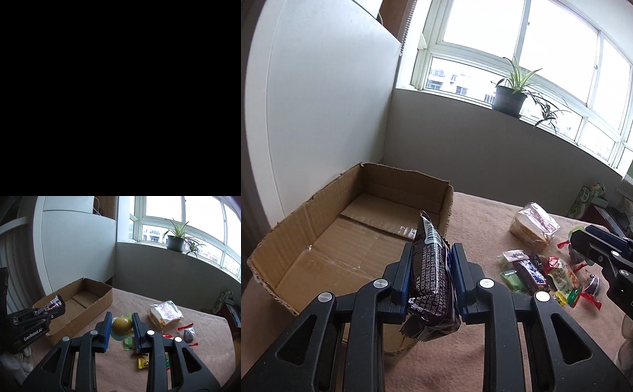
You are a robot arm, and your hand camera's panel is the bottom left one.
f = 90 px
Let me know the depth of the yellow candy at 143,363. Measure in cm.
15.3 cm.

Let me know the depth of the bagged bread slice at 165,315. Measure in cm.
24.8 cm.

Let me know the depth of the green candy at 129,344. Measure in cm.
20.6 cm.

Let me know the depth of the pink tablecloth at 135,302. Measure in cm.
35.1 cm.

